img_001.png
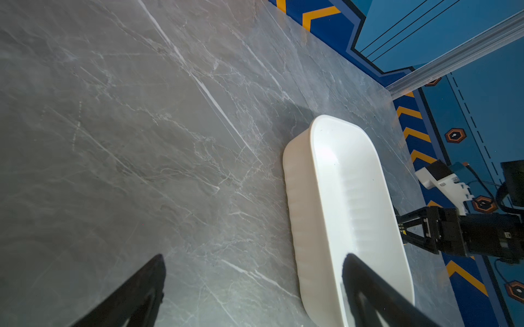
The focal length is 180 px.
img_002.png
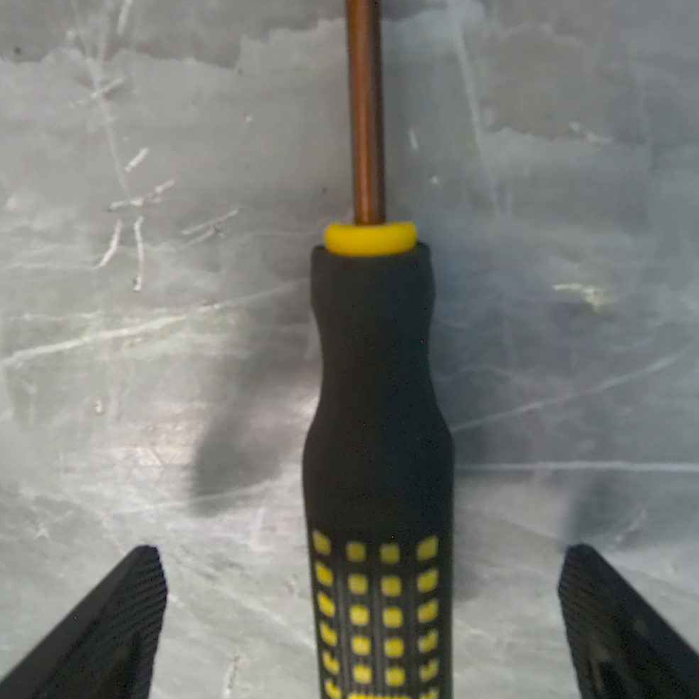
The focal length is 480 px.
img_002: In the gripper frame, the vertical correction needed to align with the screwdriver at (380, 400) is 4.2 cm up.
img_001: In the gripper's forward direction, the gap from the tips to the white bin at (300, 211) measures 10.9 cm.
